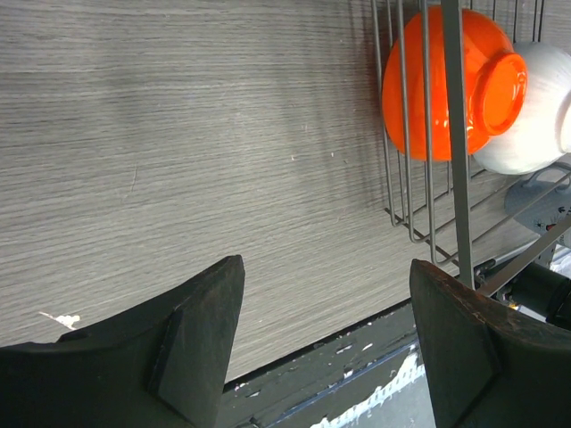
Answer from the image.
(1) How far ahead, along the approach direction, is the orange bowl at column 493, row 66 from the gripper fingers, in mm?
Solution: Around 135 mm forward.
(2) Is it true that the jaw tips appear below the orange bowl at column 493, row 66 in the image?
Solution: Yes.
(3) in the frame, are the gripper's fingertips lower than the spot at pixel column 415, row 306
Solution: No.
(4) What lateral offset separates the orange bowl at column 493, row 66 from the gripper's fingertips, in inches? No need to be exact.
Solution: I'd say 4 in to the right.
